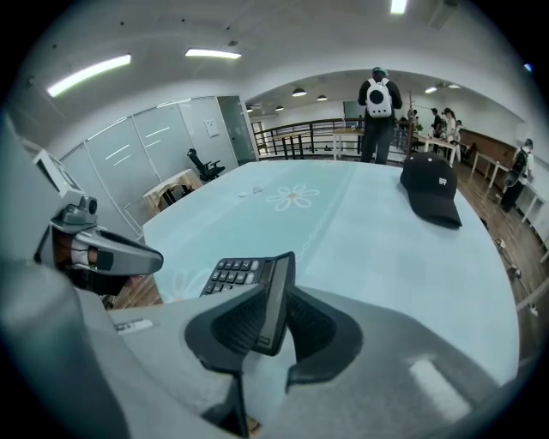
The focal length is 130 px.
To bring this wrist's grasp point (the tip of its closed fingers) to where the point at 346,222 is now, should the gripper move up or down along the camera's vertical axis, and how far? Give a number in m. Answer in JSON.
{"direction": "up", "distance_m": 0.050}

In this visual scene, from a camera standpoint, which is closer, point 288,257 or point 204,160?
point 288,257

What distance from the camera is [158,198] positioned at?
1467mm

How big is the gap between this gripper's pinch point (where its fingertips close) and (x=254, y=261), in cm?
8.4

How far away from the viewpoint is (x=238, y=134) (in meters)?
3.733

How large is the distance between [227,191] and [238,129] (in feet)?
14.373

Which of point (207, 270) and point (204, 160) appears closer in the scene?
point (207, 270)

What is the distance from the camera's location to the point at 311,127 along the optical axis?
306.6cm

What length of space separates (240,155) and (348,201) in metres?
4.850

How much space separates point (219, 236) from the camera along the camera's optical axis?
11.51 inches

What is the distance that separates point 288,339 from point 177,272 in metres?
0.248

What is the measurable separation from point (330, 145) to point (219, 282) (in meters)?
4.850

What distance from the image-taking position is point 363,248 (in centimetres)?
19.2

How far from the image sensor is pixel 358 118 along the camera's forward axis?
2287mm

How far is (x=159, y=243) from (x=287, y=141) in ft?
14.863

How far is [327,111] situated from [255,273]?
310.93 inches

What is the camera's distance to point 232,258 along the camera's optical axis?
0.206 meters

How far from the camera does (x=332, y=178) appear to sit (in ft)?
1.378

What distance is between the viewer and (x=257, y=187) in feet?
1.562

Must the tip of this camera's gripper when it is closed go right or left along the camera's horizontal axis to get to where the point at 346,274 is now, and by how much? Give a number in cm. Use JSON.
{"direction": "right", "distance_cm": 10.9}

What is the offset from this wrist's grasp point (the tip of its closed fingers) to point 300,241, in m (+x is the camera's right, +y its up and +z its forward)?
(0.052, 0.015, 0.128)

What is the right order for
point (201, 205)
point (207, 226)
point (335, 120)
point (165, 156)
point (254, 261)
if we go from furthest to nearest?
point (335, 120) > point (165, 156) > point (201, 205) > point (207, 226) > point (254, 261)

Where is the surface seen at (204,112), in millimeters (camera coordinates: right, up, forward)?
(-1803, 2721, 2422)

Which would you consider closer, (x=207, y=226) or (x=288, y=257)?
(x=288, y=257)

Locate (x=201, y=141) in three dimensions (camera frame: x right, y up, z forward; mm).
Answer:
(-1866, 1963, 2638)

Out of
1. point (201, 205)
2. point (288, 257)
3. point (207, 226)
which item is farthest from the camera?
point (201, 205)

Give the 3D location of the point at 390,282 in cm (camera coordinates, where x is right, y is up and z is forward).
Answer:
(16.1, -8.7, 13.6)
